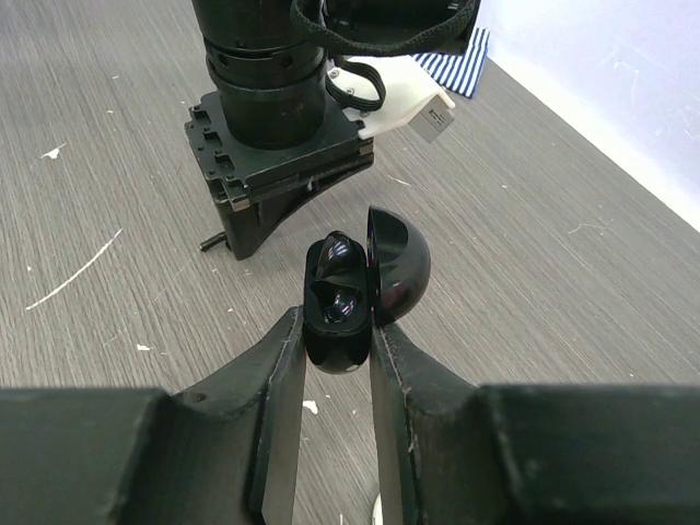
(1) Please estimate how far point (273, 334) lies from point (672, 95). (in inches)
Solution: Measured in 3D, the distance from point (273, 334) to point (672, 95) is 24.0in.
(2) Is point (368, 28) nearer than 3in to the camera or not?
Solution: No
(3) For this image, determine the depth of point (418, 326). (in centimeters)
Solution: Relative to the camera, point (418, 326) sits at a depth of 31.4cm.
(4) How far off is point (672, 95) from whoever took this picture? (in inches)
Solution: Point (672, 95) lies at roughly 20.0in from the camera.
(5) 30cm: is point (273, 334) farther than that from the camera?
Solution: No
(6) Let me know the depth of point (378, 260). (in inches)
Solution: Looking through the camera, point (378, 260) is about 4.8in away.
